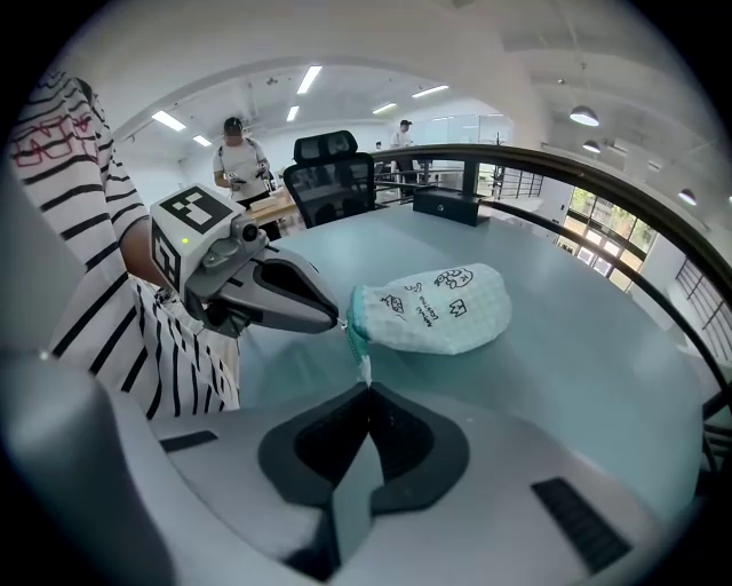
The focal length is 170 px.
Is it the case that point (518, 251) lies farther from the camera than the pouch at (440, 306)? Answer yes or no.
yes
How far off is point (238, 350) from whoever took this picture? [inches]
Depth: 8.8 in.
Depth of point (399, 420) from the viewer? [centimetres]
Estimated at 7.5 cm.
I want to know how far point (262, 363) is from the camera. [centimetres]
It's about 20.6 cm away.
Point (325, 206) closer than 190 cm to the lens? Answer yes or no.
yes
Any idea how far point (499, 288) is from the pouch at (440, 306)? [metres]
Estimated: 0.068 m.
